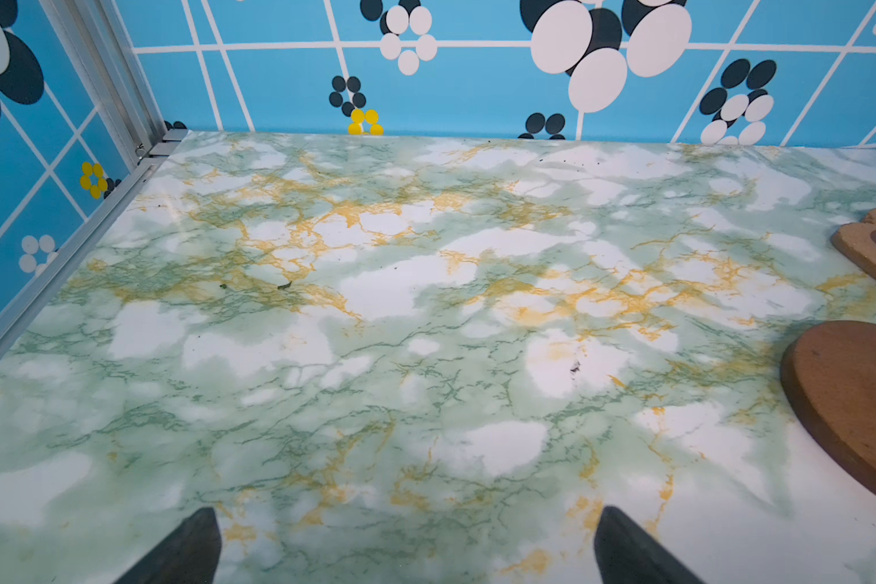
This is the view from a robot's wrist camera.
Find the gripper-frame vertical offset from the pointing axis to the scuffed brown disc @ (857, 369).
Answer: Down: 3.1 centimeters
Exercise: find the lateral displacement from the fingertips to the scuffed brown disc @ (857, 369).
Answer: Right: 23.7 centimeters
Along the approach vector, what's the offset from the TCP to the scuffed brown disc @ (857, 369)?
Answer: About 10.0 centimeters
